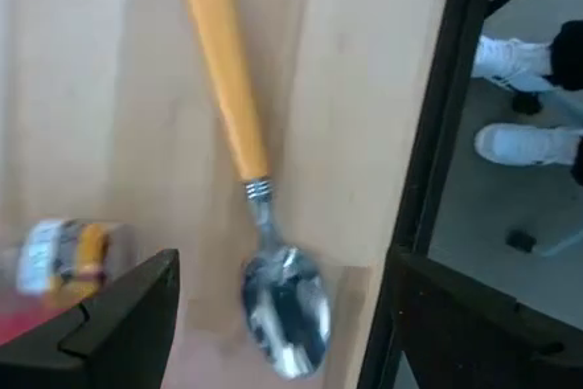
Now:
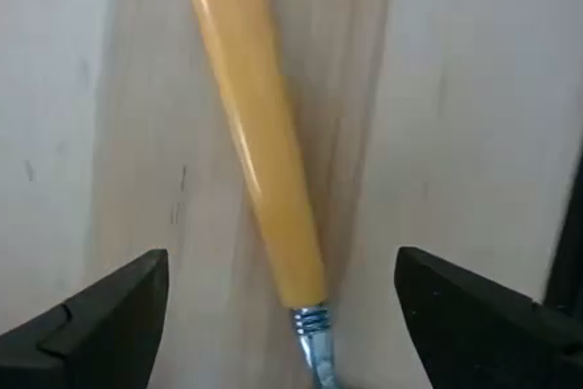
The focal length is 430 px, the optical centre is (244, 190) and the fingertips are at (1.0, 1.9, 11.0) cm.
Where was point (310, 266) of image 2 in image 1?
[258, 152]
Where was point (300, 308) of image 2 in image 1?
[251, 181]
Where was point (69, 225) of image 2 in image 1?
[97, 130]
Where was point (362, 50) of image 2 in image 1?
[291, 17]
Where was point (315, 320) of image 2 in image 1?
[260, 190]
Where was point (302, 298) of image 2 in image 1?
[253, 173]
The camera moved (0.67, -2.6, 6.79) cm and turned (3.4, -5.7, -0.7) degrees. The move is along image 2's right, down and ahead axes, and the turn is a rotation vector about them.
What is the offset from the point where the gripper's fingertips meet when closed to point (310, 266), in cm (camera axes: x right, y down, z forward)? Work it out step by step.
Same point in image 1: (258, 152)
Lens distortion: small
Without the rotation = (258, 152) rotated by (-3.4, 5.7, 0.7) degrees = (301, 178)
Parallax in y = 178 − 266 = -88 px
Pixels from centre = 178 − 190 = -12 px
Depth = (focal length × move down − pixels from centre × move ahead) / parallax = (430 × (-2.6) − (-12) × 6.79) / (-88) = (-1118 − (-81.48)) / (-88) = -1036.52 / (-88) = 11.8 cm
Right of the camera = (x − centre x) × depth / focal length = (310 − 244) × 11.8 / 430 = 1.8 cm
Down from the camera = (y − centre y) × depth / focal length = (266 − 190) × 11.8 / 430 = 2.1 cm
From the fingertips = (right, down, depth) − fingertips = (1.8, 2.1, 11.8) − (1.0, 1.9, 11.0) = (0.8, 0.2, 0.8) cm
Between the fingers? maybe
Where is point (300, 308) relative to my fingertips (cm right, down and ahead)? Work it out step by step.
Same point in image 1: (251, 181)
Lens distortion: small
Without the rotation = (251, 181) rotated by (-3.4, 5.7, 0.7) degrees = (294, 207)
Parallax in y = 207 − 308 = -101 px
Pixels from centre = 207 − 190 = 17 px
Depth = (focal length × move down − pixels from centre × move ahead) / parallax = (430 × (-2.6) − 17 × 6.79) / (-101) = (-1118 − 115.43) / (-101) = -1233.43 / (-101) = 12.2 cm
Right of the camera = (x − centre x) × depth / focal length = (300 − 244) × 12.2 / 430 = 1.6 cm
Down from the camera = (y − centre y) × depth / focal length = (308 − 190) × 12.2 / 430 = 3.3 cm
From the fingertips = (right, down, depth) − fingertips = (1.6, 3.3, 12.2) − (1.0, 1.9, 11.0) = (0.6, 1.4, 1.2) cm
Between the fingers? no
